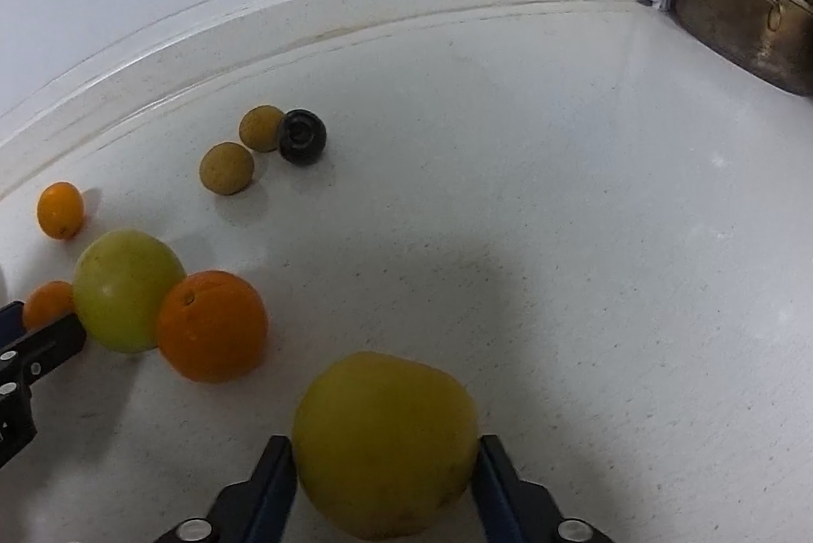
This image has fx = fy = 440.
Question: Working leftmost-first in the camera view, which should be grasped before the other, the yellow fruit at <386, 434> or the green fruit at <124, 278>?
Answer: the green fruit

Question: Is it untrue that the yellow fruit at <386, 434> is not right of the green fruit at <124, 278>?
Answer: yes

